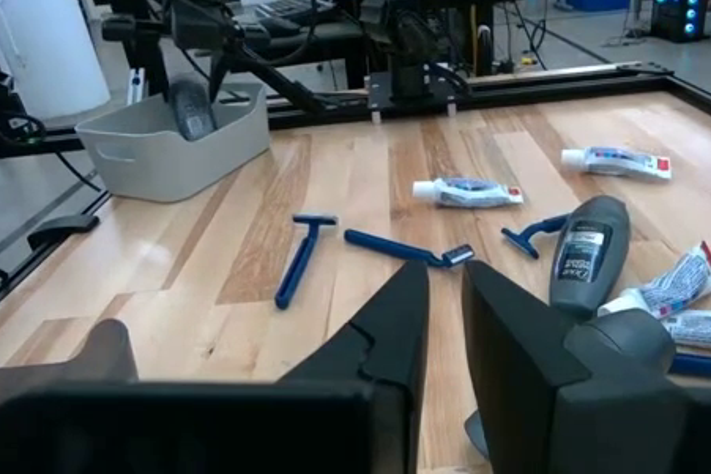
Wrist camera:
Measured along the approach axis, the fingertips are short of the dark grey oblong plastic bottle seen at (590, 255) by 7.9 inches.
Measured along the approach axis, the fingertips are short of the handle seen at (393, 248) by 11.1 inches.
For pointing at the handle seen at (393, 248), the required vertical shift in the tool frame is down.
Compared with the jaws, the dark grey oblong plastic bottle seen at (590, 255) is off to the right.
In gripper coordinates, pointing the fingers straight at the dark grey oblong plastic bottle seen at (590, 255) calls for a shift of 4.5 inches right and 3.9 inches down.
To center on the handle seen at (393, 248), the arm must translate left.
